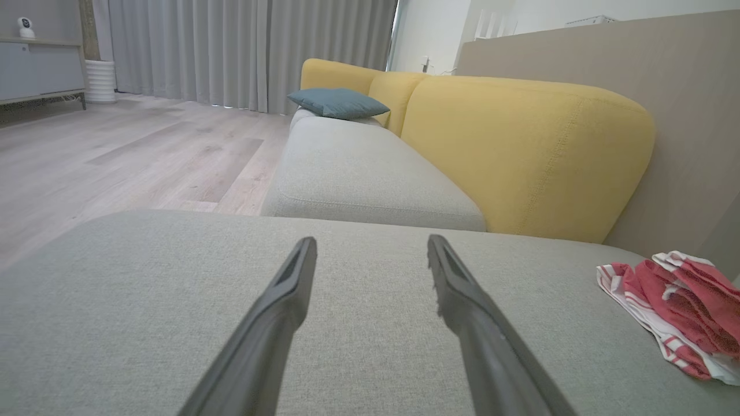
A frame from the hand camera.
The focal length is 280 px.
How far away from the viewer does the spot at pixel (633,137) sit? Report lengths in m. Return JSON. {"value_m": 0.62}
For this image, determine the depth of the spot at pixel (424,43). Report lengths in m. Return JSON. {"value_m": 2.31}
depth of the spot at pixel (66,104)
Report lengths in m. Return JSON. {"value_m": 2.23}
